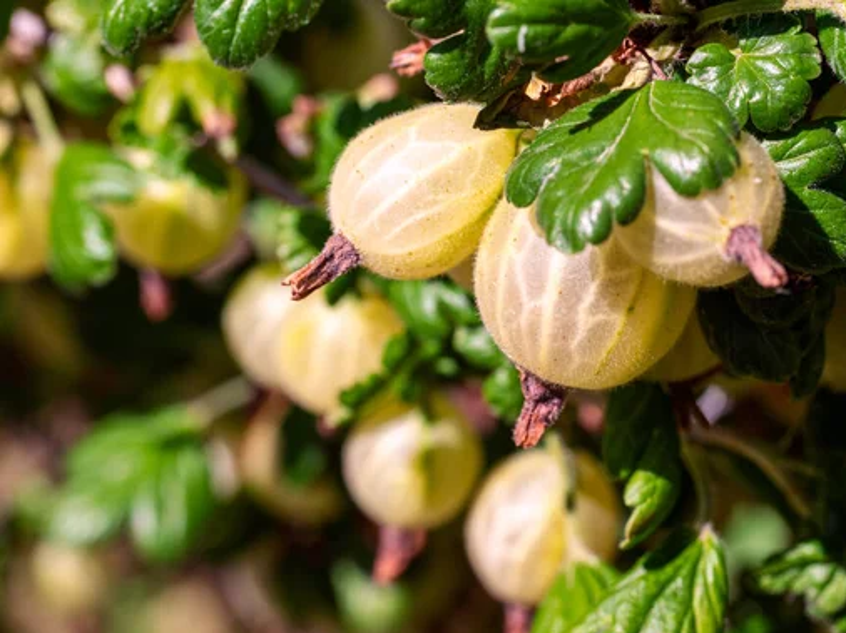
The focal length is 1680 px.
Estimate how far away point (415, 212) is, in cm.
15.3
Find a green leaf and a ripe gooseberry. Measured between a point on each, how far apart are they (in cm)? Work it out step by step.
Green leaf: at (621, 159), depth ≈ 13.7 cm
Ripe gooseberry: at (570, 314), depth ≈ 14.7 cm
Offset across the image ≈ 1.3 cm
Depth offset = 14.7 − 13.7 = 1.0 cm
Distance = √(offset across the image² + depth offset²) = √(1.3² + 1.0²) = 1.6 cm
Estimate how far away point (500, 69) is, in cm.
14.7
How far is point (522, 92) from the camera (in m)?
0.15
